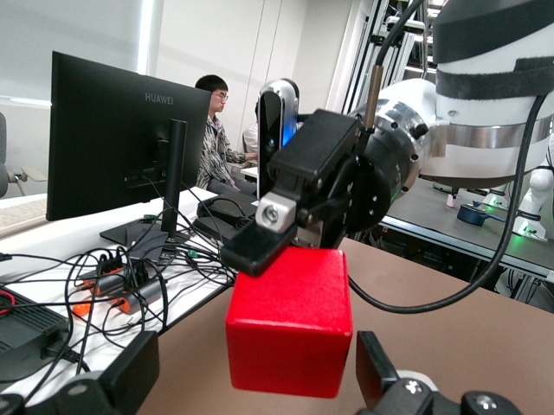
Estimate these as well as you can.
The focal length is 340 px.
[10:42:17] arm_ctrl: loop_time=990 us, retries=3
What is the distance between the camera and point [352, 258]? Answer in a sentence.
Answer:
It's roughly 112.9 centimetres from the lens.
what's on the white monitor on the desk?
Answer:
the monitor is actually black, and we only see its back.
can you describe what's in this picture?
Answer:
a robot arm with a black gripper is in the middle of a lab, with a bright red block right by its tip above a brown tabletop. on the left there's a white desk with a black monitor and a big tangle of cables. a person with glasses sits in the background, and more robot gear is on a table to the right.
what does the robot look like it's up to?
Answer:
holding or moving a red block
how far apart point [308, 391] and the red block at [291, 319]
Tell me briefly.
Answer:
approx 5.3 centimetres
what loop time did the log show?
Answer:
990 us
